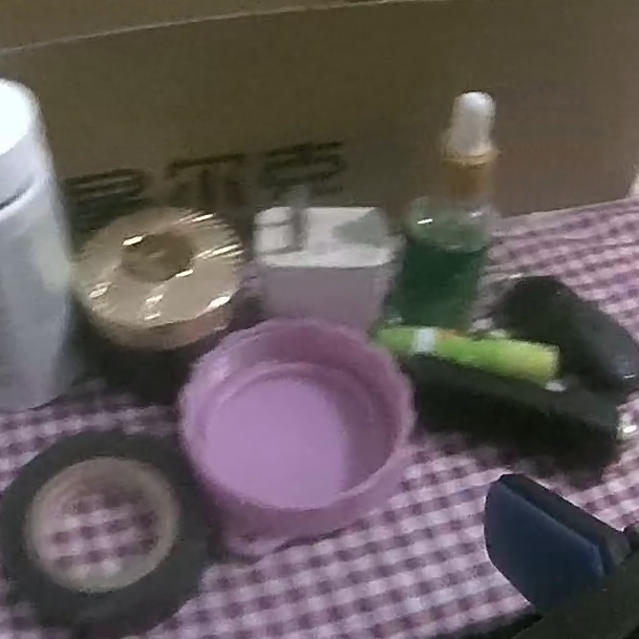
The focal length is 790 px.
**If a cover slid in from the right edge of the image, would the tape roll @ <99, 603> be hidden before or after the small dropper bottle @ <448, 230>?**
After

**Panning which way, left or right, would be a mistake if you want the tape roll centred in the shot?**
Right

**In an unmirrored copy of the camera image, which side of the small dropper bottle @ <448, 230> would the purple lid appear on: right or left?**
Left

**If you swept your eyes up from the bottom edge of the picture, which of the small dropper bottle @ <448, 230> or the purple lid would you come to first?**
The purple lid

